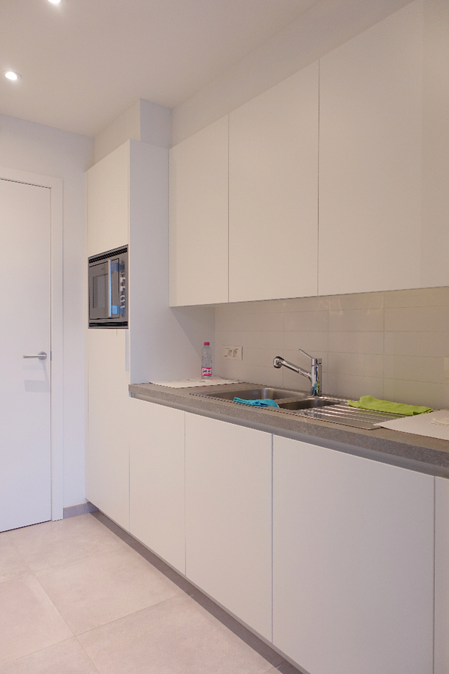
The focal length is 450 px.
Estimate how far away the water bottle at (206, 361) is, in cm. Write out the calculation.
Opposite edges: (206, 341), (206, 377)
Physical span ≈ 21.8 cm
Apparent span = 377 - 341 = 36 px
Depth = focal length × physical span / apparent span = 450 × 21.8 / 36 = 272.5 cm
